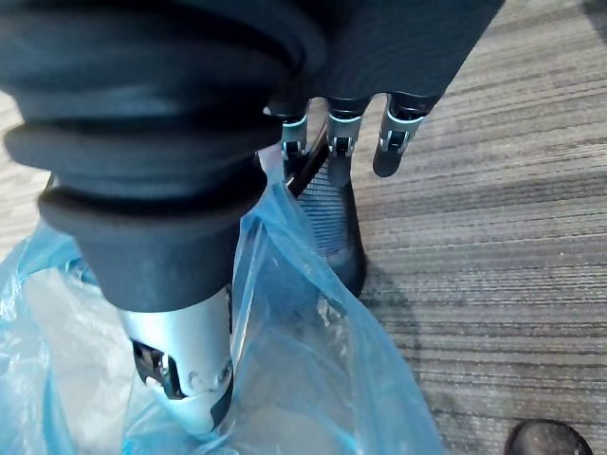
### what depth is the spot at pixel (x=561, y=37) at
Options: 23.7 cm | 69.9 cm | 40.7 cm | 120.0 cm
40.7 cm

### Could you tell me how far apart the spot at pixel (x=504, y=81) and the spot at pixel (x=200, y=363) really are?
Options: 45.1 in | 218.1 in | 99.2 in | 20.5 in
20.5 in

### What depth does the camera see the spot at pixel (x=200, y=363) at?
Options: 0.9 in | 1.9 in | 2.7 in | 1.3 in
2.7 in

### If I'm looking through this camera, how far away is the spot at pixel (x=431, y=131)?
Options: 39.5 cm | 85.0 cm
39.5 cm

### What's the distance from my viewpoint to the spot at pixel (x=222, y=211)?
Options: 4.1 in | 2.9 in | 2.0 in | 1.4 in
2.0 in

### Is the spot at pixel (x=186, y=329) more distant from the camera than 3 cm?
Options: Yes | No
Yes

